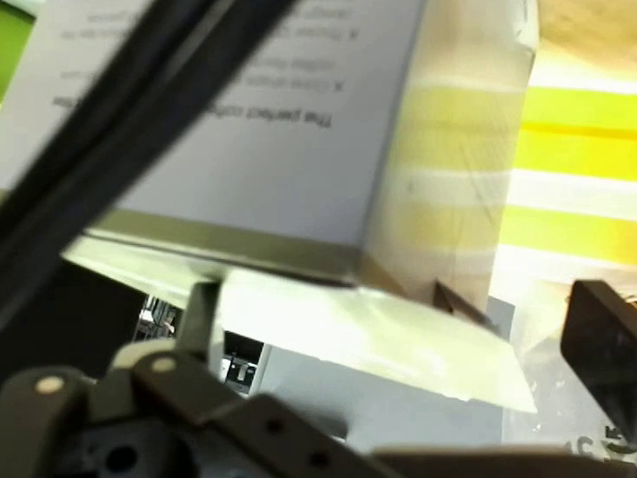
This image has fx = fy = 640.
The box at pixel (278,116) is at a depth of 13 cm.
The distance of point (112,314) from the box at pixel (278,116) is about 128 cm.
Straight-line distance, point (71,395) to point (576,224): 26 cm.
In this image, the depth of point (280,193) is roughly 12 cm.
Relative to the camera, point (112,314) sits at a depth of 132 cm.
The real-world distance between point (1,464) and point (109,347) is approximately 129 cm.
Point (576,224) is farther from the camera than point (71,395) by 20 cm.
